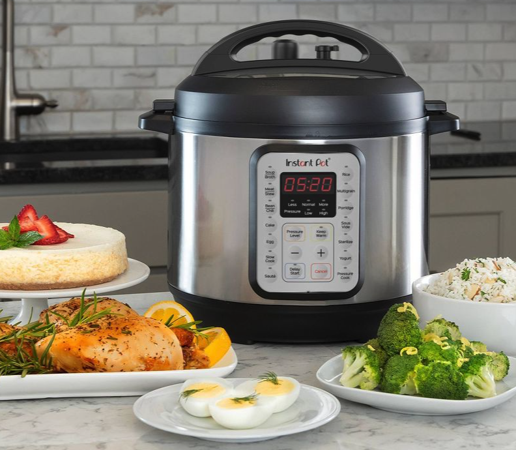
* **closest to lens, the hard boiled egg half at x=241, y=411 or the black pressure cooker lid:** The hard boiled egg half
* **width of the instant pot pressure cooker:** 329 millimeters
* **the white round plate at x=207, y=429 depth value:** 1035 millimeters
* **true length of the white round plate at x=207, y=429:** 165 millimeters
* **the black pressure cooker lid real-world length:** 307 millimeters
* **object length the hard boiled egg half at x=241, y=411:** 50 millimeters
